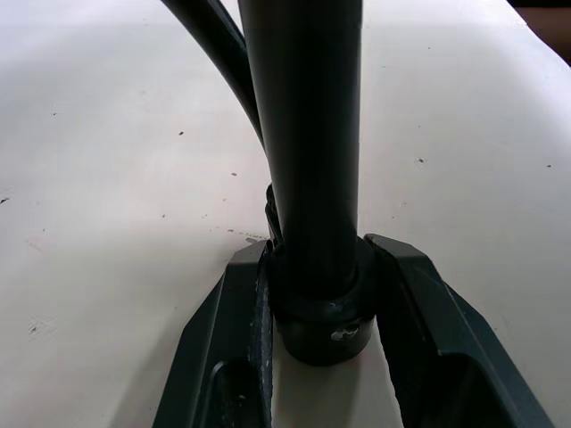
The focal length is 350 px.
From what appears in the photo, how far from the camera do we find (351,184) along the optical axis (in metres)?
0.065

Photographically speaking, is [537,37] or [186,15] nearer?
[186,15]

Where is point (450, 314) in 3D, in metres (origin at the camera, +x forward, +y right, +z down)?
(0.063, 0.030, 0.019)

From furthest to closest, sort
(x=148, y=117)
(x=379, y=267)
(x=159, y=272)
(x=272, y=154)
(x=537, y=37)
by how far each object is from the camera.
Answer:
(x=537, y=37)
(x=148, y=117)
(x=159, y=272)
(x=379, y=267)
(x=272, y=154)

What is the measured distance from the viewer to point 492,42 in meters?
0.235

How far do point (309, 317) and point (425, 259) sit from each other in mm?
28

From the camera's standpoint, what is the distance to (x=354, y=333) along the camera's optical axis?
80 millimetres

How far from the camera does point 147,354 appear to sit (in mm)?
96

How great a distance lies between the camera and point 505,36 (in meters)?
0.241

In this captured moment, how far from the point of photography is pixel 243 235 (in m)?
0.123

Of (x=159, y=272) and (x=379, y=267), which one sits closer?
(x=379, y=267)

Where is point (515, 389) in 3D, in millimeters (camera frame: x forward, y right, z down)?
(56, 37, 29)

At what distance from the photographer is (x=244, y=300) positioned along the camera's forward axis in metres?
0.066

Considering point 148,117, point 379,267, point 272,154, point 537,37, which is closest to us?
point 272,154

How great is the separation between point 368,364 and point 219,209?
2.92 inches

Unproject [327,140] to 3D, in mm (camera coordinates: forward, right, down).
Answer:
(58, 7, -12)

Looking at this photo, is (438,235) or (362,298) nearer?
(362,298)

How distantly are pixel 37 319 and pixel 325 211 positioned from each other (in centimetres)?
9.6

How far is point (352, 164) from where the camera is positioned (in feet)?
0.206

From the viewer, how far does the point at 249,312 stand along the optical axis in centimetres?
6.4

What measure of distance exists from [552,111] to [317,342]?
186mm
